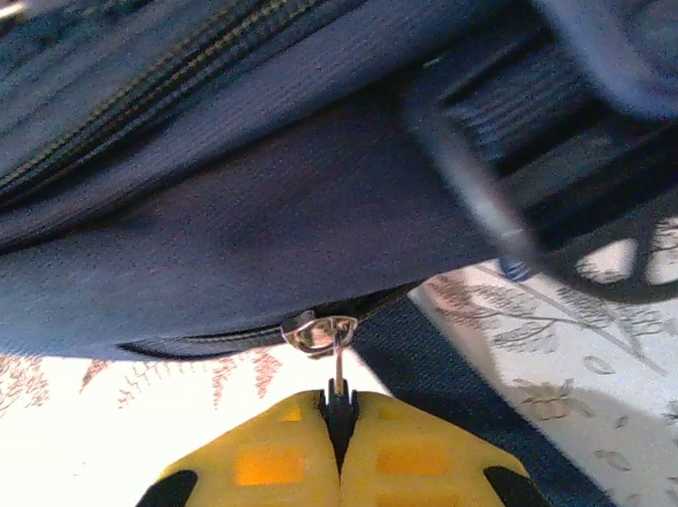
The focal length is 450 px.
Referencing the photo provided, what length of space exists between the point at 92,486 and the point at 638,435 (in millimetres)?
187

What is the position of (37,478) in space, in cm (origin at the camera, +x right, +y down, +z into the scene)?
(-12.5, 9.3, 18.4)

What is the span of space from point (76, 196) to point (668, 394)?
138mm

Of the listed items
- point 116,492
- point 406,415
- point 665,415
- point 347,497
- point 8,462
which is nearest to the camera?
point 347,497

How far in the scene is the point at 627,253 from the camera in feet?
0.397

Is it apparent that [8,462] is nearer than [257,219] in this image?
No

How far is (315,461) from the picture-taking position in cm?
6.5

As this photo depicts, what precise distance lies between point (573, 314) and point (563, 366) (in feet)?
0.047

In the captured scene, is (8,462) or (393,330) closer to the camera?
(393,330)

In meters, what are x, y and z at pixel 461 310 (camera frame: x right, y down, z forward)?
(0.036, 0.017, 0.135)

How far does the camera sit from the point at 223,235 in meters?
0.062

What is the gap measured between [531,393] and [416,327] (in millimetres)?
36

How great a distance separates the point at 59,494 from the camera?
178 millimetres

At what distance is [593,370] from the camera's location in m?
0.120

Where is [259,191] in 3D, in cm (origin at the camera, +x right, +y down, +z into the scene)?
(-1.1, -0.9, 6.1)

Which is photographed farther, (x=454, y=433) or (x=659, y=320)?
(x=659, y=320)

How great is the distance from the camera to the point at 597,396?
119 mm

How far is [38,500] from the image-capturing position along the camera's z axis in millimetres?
182

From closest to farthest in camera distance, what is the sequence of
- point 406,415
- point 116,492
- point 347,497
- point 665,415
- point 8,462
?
1. point 347,497
2. point 406,415
3. point 665,415
4. point 116,492
5. point 8,462

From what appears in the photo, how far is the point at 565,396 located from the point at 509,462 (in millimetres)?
69

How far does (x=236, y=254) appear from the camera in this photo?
0.063m

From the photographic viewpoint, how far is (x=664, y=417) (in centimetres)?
11.3

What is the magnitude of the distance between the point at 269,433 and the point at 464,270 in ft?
0.273
